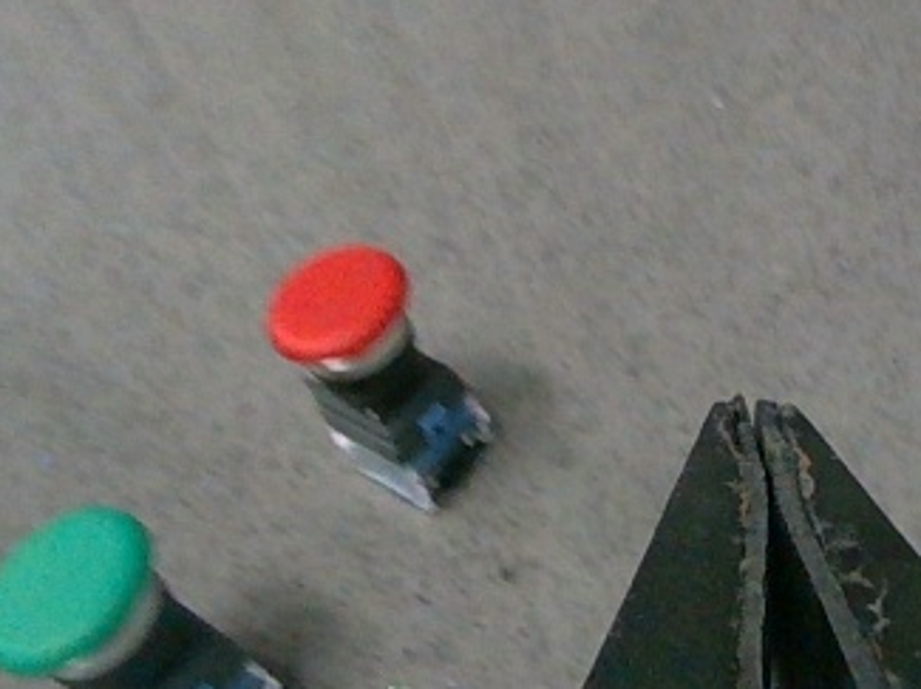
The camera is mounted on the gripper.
Which side of the frame should the arm head for if it wants to avoid the green-capped button at pixel [69, 582]: left or right? -> right
If the camera rolled a half turn around its lens axis, which side of the image would the green-capped button at pixel [69, 582] be on, left or right? -> right
Rotating the picture 90 degrees counterclockwise, which would sit farther right, the green-capped button at pixel [69, 582] or the red button at pixel [341, 299]? -> the green-capped button
